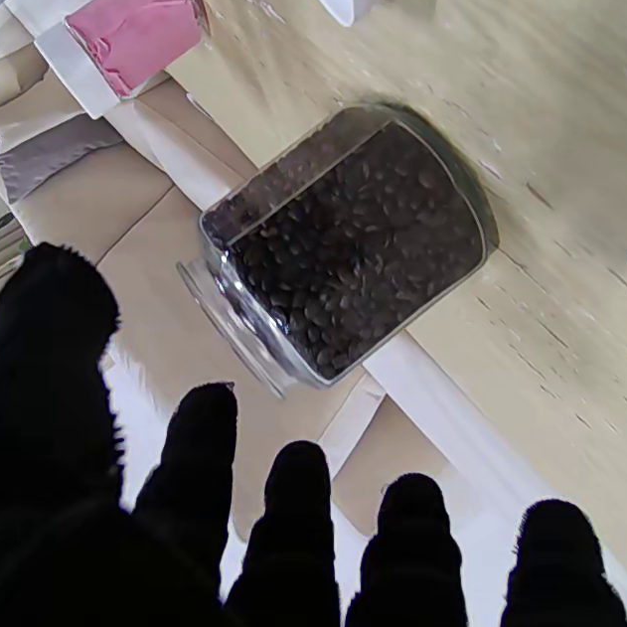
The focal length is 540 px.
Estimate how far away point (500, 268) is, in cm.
30.6
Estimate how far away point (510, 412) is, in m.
0.472
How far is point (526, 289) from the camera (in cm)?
29.6
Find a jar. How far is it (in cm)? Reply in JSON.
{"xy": [348, 241], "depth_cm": 25.4}
